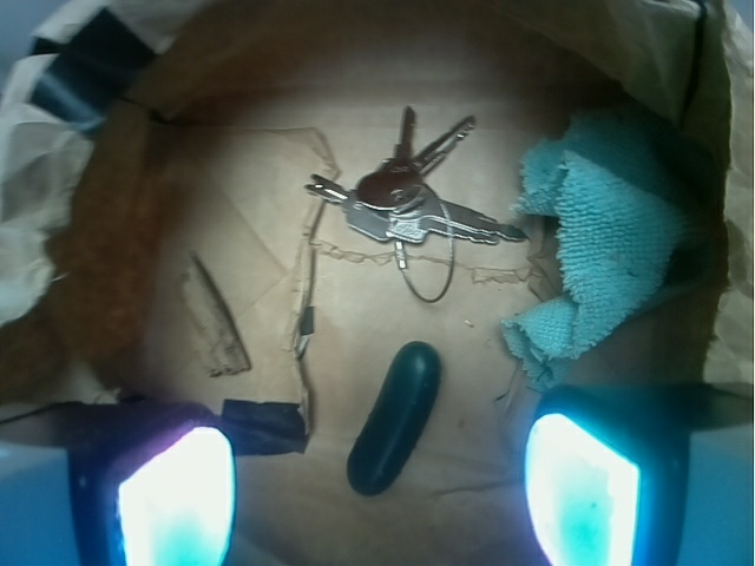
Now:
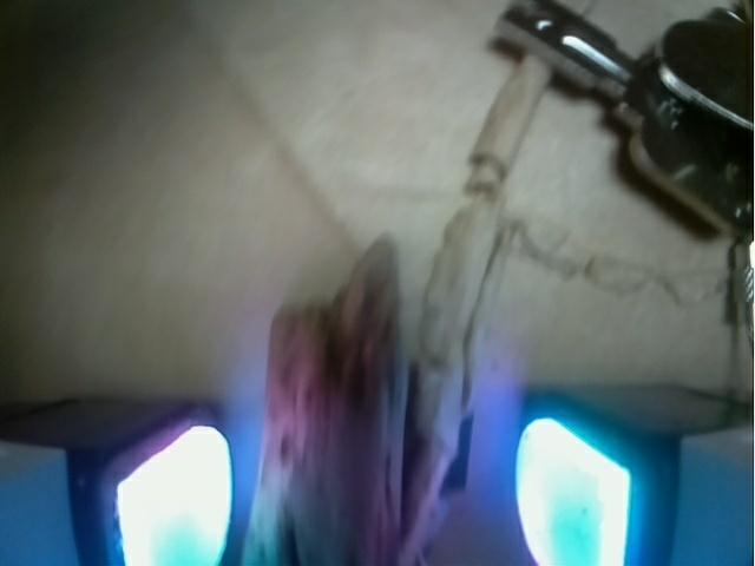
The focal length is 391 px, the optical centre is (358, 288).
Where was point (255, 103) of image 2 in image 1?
[241, 226]
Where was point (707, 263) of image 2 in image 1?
[382, 249]
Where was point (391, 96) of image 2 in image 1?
[279, 217]
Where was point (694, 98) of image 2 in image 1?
[363, 198]
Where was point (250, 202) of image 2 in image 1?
[244, 257]
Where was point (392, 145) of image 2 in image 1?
[281, 232]
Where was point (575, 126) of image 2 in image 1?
[333, 215]
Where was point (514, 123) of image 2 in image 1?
[315, 218]
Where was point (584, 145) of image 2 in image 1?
[336, 220]
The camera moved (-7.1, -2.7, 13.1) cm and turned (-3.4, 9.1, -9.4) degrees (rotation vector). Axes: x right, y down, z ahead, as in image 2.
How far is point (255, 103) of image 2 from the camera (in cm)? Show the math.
Match in image 1: (241, 226)
Lens distortion: small
With the camera's turn undone = (241, 226) rotated by (3.4, -9.1, 9.4) degrees = (182, 172)
Parallax in x = 182 - 255 = -73 px
Pixels from centre = 182 - 358 = -176 px
Depth = (focal length × move right - pixels from centre × move ahead) / parallax = (391 × (-7.1) - (-176) × 13.1) / (-73) = (-2776.1 - (-2305.6)) / (-73) = -470.5 / (-73) = 6.4 cm
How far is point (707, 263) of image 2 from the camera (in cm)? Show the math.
Match in image 1: (382, 249)
Lens distortion: too large to triangulate
Depth by eye ≈ 5.8 cm
